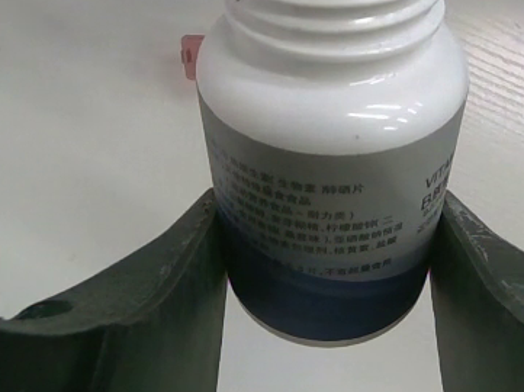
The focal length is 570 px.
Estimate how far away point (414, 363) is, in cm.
35.6
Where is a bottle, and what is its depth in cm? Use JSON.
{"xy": [333, 67], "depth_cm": 9.0}
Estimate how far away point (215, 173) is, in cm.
11.4
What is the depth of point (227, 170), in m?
0.106
